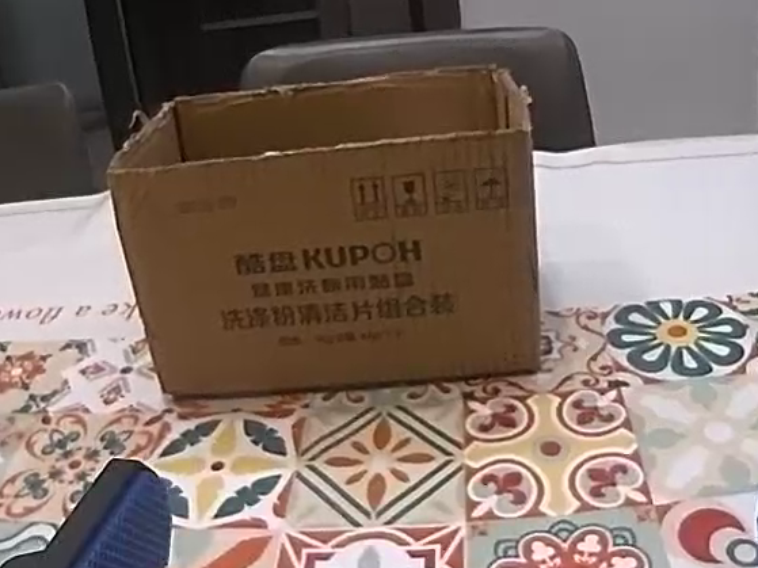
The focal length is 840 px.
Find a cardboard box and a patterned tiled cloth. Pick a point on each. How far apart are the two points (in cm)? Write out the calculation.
Cardboard box: pixel (311, 233), depth ~ 44.5 cm
Patterned tiled cloth: pixel (552, 528), depth ~ 38.0 cm
Difference across the image ~ 18.7 cm
Depth difference = 44.5 - 38.0 = 6.5 cm
Distance = sqrt(difference across the image**2 + depth difference**2) = sqrt(18.7**2 + 6.5**2) = 19.8 cm
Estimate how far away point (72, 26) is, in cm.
169.4
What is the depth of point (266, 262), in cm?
45.1
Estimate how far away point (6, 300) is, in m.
0.64
